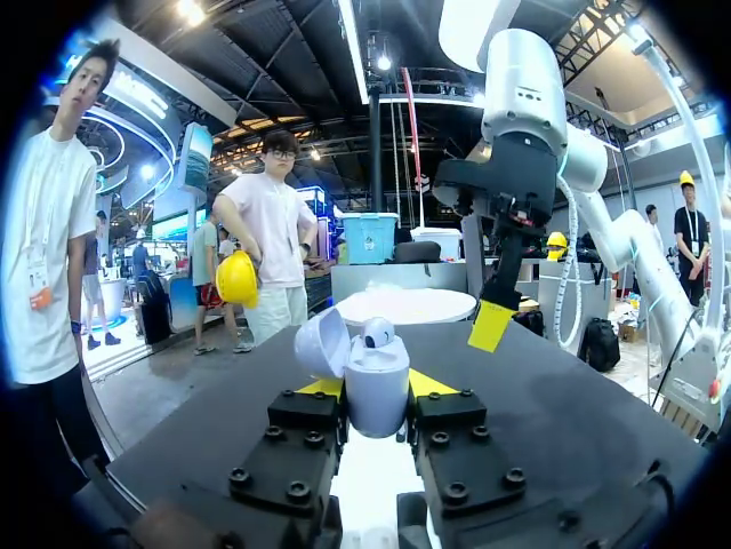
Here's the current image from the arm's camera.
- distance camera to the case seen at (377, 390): 8.6 cm
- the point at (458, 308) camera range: 89.0 cm
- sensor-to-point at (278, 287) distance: 94.8 cm
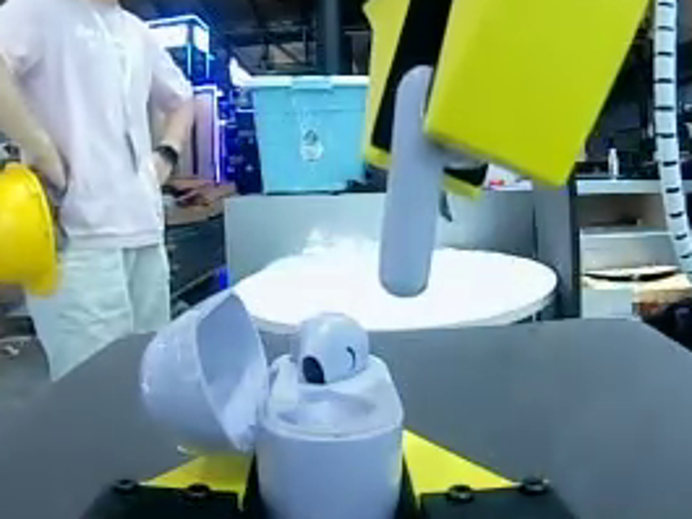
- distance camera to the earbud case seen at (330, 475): 8.7 cm
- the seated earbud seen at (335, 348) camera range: 9.7 cm
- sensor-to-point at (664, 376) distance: 45.2 cm
